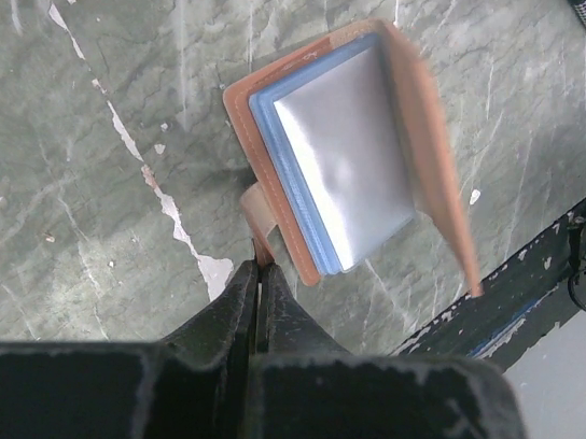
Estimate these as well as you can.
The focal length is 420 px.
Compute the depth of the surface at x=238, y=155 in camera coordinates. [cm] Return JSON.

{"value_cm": 18.5}

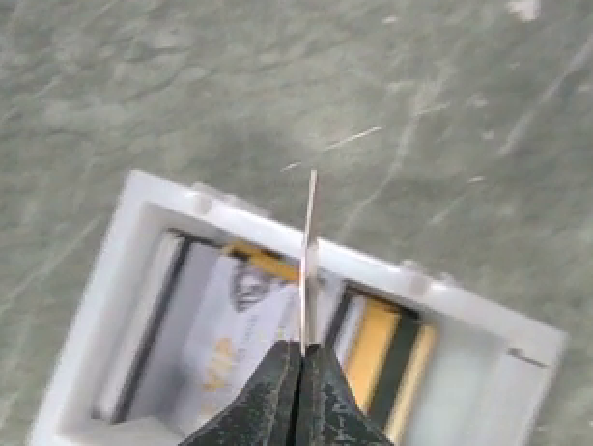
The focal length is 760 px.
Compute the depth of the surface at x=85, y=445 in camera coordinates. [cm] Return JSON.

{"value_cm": 30.1}

